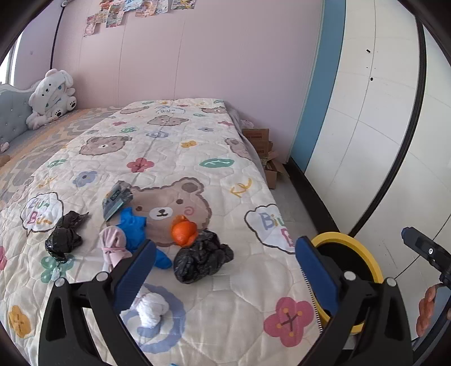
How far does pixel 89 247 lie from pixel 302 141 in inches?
65.80

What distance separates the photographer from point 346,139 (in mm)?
880

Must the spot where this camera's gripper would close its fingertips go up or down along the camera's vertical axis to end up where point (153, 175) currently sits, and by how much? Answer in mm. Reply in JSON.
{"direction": "up", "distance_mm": 79}

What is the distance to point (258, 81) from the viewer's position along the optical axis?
1.296 metres

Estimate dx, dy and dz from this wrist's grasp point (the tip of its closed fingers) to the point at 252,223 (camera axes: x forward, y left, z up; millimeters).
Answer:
(212, -56, -30)

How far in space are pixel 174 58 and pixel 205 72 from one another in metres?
0.311

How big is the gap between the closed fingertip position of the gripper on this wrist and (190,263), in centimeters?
9.9

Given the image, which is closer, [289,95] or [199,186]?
[199,186]

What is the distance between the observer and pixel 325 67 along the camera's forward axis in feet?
3.249

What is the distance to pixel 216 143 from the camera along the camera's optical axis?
65.2cm

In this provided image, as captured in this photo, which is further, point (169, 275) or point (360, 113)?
point (360, 113)

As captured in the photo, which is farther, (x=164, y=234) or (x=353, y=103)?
(x=353, y=103)

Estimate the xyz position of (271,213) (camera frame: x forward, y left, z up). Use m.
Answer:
(0.379, -0.104, -0.050)

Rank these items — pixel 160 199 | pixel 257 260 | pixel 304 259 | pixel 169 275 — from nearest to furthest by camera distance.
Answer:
1. pixel 304 259
2. pixel 169 275
3. pixel 257 260
4. pixel 160 199

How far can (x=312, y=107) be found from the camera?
1270 millimetres

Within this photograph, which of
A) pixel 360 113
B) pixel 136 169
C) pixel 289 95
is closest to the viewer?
pixel 136 169

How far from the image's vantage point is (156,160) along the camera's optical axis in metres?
0.501

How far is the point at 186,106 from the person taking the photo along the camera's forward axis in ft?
4.054

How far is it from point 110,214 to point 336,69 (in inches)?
61.52

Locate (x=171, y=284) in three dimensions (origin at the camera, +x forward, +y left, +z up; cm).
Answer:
(21.3, 7.7, -13.3)

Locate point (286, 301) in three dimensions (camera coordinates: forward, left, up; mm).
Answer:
(215, -93, -171)

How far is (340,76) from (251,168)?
1121 mm

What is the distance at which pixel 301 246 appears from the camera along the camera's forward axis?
0.104 metres

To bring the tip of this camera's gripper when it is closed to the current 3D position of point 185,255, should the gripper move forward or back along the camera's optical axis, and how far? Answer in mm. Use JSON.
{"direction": "forward", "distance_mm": 78}

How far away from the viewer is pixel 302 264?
97 millimetres

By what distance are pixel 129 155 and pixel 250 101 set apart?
127.7 centimetres

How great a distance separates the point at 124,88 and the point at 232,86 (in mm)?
1045
